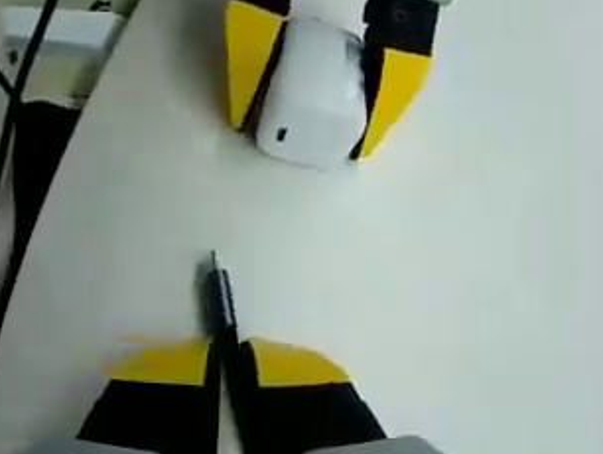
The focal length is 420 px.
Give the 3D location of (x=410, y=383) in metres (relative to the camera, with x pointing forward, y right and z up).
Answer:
(0.146, 0.043, -0.060)

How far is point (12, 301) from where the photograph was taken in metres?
0.112

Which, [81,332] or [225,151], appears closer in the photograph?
[81,332]

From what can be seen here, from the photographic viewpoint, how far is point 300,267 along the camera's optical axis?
0.493 ft

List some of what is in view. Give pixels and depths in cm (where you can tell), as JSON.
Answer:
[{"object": "white adapter", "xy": [306, 99], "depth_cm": 13.7}, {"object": "cable plug", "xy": [217, 289]}]

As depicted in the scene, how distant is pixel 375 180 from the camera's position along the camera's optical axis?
17.6 centimetres

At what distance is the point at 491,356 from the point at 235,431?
0.358 ft

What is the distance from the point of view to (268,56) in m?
0.142

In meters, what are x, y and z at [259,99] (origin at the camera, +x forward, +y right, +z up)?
(0.162, -0.017, 0.051)

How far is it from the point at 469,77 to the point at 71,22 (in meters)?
0.380

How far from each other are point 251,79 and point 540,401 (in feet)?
0.636

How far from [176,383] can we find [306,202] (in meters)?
0.092

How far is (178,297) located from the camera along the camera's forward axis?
13.2 cm

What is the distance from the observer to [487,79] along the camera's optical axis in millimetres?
238

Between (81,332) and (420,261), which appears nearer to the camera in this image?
(81,332)

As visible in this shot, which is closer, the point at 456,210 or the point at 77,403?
the point at 77,403

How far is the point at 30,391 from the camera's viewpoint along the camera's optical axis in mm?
104

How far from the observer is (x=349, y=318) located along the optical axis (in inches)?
5.85
